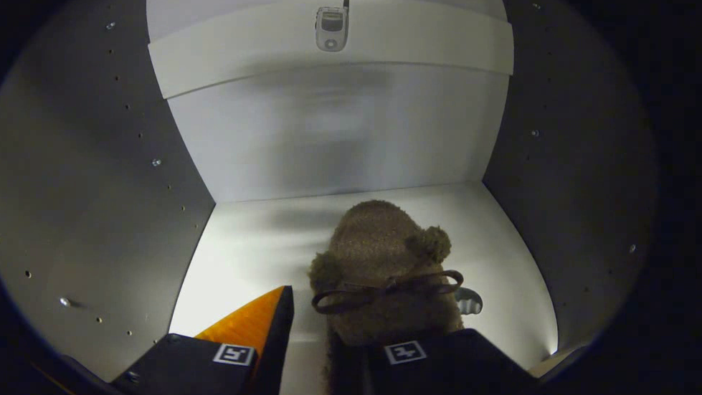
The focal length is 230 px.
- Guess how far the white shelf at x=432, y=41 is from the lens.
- Close to 14.8 cm.
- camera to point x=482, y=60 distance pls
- Somewhere near 15.8 cm.
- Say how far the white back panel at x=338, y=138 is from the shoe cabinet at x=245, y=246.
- 15.5 cm
